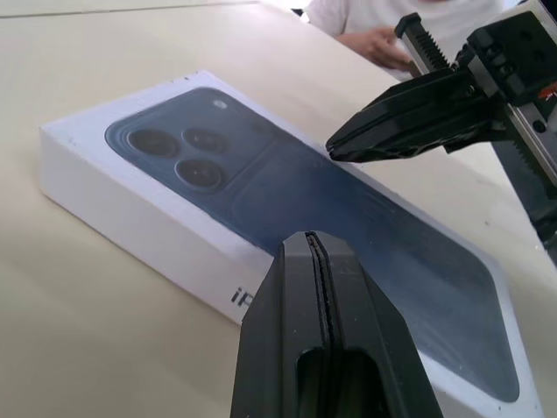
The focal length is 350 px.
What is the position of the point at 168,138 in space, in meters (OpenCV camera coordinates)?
(-0.042, -0.026, 0.130)

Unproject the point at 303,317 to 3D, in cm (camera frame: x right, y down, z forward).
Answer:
(0.5, 2.0, 6.2)

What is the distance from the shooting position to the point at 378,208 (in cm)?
16.2

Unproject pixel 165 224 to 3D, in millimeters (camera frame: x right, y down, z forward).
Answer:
(-35, 5, 107)

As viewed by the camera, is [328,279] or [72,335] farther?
[72,335]

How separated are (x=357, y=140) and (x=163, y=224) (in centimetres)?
9.6

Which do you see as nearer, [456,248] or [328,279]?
[328,279]

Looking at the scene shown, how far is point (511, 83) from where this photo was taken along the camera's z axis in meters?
0.142

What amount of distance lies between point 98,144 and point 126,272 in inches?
1.71

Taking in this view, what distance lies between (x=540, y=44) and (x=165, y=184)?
0.522ft

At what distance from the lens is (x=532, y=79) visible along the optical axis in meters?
0.140

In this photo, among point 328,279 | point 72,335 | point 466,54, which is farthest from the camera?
point 466,54

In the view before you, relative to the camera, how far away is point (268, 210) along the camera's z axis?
0.126 meters

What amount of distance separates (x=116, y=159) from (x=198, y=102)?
6.0 cm

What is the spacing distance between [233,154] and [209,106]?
3.3 cm

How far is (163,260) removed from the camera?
115 millimetres

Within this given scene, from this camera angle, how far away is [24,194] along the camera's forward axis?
11.9cm

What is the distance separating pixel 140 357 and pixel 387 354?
0.246 feet

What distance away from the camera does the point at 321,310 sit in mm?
64

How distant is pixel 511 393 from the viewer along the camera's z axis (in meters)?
0.113

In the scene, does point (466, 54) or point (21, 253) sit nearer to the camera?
point (21, 253)

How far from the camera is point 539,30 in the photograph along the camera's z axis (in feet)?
0.461

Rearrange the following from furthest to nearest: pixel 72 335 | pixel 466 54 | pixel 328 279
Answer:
pixel 466 54 → pixel 72 335 → pixel 328 279
